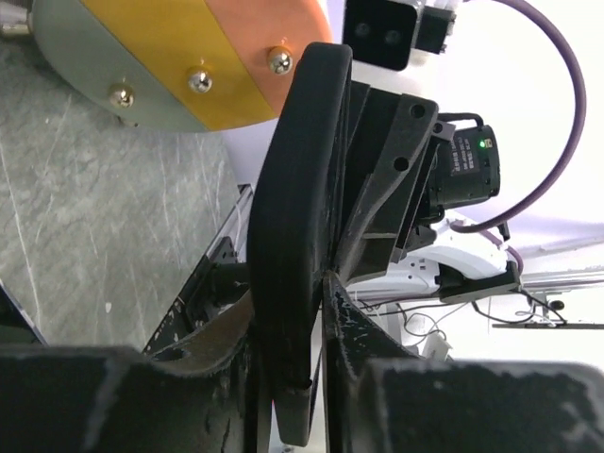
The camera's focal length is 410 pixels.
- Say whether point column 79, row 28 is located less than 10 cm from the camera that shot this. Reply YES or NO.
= NO
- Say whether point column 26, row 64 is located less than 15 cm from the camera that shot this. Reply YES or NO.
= NO
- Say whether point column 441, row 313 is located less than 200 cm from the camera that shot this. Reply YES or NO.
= YES
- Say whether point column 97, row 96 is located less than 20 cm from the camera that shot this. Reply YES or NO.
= NO
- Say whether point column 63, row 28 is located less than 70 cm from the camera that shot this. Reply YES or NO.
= YES
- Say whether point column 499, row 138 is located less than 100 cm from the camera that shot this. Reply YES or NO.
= YES
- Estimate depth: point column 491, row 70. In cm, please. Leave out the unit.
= 68.7
